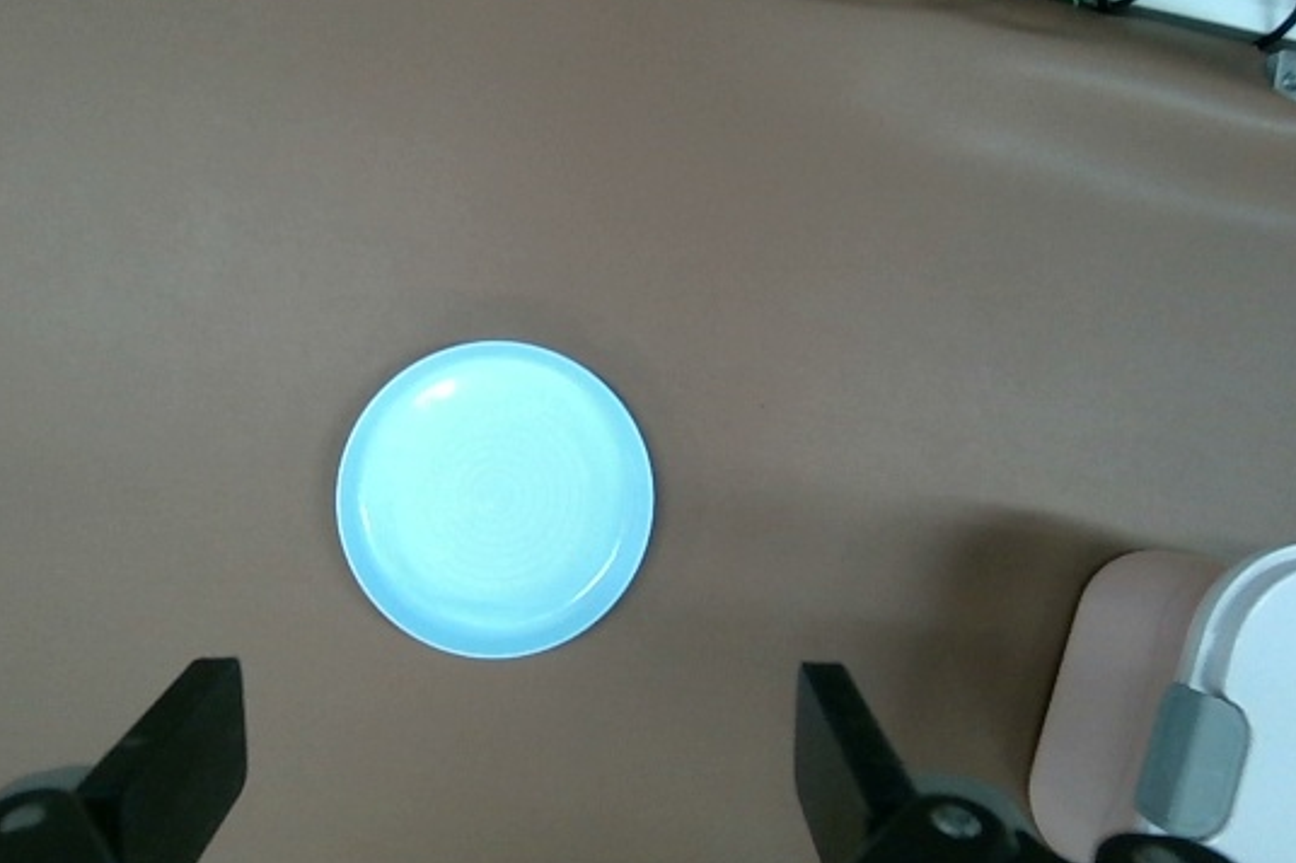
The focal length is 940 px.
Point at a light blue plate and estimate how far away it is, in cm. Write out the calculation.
Location: (492, 501)
Edges: (337, 499), (654, 499)
Span in pixels = 654 − 337 = 317 px
Real span ≈ 18.6 cm
Depth = focal length × real span / span in pixels = 940 × 18.6 / 317 = 55.2 cm
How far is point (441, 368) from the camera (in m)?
0.559
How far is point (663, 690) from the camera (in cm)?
56.9
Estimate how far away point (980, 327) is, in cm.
59.0
